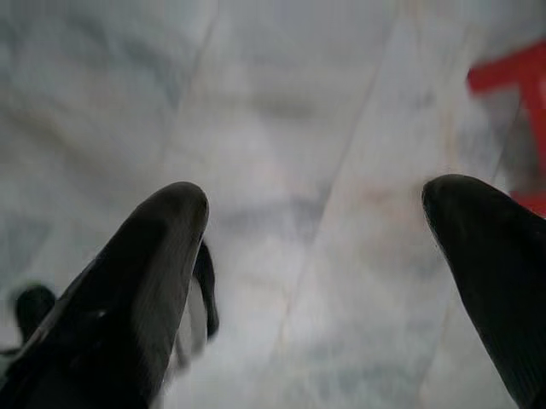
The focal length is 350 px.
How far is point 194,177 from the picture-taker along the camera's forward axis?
2.106 ft

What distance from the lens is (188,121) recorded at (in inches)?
24.89

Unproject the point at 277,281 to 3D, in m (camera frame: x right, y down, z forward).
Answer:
(0.008, 0.160, 0.677)

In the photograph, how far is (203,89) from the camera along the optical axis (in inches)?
24.83

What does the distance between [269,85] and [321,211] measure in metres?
0.258

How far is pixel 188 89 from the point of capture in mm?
628

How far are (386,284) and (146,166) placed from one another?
523 mm

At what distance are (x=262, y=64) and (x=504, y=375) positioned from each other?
2.098 feet

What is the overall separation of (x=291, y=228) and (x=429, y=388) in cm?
46.6

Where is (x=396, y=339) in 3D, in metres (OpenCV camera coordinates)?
(0.255, 0.291, 0.716)

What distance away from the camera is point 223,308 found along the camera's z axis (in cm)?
66.8

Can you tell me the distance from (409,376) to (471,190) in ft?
2.561

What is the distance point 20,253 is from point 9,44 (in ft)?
1.203

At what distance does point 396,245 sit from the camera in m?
0.702

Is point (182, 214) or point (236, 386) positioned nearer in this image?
point (182, 214)

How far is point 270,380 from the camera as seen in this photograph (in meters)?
0.691

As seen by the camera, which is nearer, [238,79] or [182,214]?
[182,214]

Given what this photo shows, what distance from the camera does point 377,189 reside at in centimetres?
68.6

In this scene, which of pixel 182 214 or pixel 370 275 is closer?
pixel 182 214

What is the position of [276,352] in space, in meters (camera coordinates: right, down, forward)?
(0.006, 0.304, 0.688)

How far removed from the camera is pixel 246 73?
63.7 centimetres
